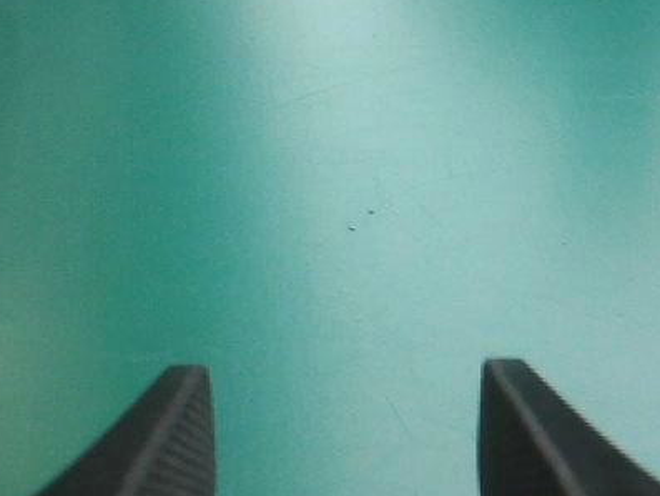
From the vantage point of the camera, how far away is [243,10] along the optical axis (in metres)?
0.47

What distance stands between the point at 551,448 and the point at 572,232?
0.937 feet

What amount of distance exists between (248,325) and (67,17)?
238mm

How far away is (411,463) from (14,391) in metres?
0.15

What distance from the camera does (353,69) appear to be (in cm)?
43.2

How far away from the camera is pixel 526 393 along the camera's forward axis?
0.10 metres

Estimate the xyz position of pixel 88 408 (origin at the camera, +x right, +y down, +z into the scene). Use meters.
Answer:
(-0.091, 0.061, 0.318)

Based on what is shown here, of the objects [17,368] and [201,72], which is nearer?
[17,368]

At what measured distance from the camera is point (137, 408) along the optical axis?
103 mm

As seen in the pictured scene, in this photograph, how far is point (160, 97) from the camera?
423mm

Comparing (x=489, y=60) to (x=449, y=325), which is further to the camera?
(x=489, y=60)

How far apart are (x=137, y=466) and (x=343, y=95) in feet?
1.14

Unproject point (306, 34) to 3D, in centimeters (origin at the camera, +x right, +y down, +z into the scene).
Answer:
(-1.3, -11.9, 45.2)

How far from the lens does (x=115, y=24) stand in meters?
0.46

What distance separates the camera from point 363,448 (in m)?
0.30

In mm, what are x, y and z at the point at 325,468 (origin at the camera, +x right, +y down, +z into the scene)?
(-2, 79, 301)

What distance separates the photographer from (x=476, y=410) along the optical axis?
312 millimetres

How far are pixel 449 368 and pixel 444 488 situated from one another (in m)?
0.05

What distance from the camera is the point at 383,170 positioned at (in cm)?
38.7

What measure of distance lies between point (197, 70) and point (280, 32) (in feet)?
0.17

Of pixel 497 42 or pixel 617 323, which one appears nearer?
pixel 617 323
